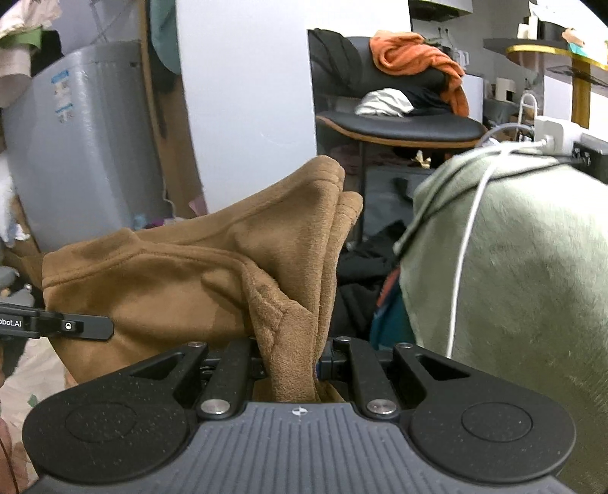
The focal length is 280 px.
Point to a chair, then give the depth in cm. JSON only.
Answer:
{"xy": [403, 129], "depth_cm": 61.7}

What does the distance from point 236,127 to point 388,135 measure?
353 millimetres

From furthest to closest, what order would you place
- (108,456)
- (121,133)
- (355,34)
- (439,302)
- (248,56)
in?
(355,34) → (121,133) → (248,56) → (439,302) → (108,456)

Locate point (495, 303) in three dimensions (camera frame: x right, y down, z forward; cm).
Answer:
(12.3, 2.8, 15.2)

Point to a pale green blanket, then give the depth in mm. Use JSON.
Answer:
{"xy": [513, 274], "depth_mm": 142}

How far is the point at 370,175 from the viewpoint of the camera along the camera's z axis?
2.462ft

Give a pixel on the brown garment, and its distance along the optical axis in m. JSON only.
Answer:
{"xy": [213, 274], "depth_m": 0.140}

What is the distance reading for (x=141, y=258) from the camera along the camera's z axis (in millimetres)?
142

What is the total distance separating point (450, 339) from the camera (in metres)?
0.177

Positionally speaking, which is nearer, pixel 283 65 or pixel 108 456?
pixel 108 456

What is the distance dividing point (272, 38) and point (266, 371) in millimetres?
537

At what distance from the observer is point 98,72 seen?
49.7 centimetres

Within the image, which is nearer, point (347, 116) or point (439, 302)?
point (439, 302)

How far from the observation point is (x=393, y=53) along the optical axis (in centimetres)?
76.2

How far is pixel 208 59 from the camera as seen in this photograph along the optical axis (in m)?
0.404

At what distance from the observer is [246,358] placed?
8.4 centimetres

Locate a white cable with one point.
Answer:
(465, 243)

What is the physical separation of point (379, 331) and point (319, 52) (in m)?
0.918

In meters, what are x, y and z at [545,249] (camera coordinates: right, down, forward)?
(0.142, -0.007, 0.122)

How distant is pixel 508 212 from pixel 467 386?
0.482 ft

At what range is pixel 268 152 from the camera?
506 mm
